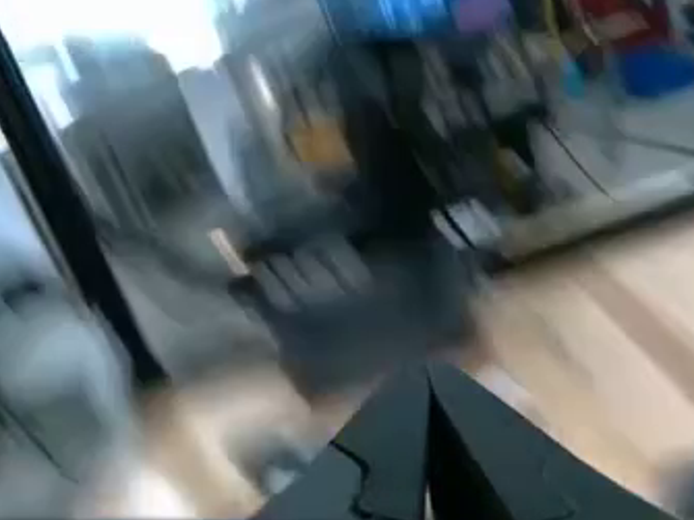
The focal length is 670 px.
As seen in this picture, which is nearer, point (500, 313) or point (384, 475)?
point (384, 475)

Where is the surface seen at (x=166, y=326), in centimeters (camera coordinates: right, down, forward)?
(-23.0, 8.5, 86.9)

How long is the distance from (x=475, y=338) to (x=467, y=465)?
1.900ft

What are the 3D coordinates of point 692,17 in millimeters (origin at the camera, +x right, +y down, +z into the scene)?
(2882, -2016, 5557)

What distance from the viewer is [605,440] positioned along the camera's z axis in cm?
42.8

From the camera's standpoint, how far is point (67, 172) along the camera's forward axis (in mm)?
743

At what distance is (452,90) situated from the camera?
62.5 cm

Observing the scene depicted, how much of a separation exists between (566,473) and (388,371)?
0.549 metres

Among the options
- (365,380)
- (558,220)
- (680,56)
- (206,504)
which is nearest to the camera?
(206,504)

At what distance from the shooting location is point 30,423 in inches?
35.27

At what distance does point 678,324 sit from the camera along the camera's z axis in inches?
20.95

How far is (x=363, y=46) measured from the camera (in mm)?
640

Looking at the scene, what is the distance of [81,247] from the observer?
757mm

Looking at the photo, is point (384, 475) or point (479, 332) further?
point (479, 332)

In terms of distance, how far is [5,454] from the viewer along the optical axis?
86.6 cm

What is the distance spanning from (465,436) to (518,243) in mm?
763

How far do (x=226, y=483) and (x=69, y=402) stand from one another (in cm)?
43.7

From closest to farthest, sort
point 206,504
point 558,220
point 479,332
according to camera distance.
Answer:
point 206,504
point 479,332
point 558,220

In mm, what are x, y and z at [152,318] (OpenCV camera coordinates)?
(-239, 72, 834)

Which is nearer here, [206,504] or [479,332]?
[206,504]

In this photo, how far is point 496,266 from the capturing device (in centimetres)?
79.9

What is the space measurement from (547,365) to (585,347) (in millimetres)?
37

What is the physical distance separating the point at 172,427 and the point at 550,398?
42.0 cm
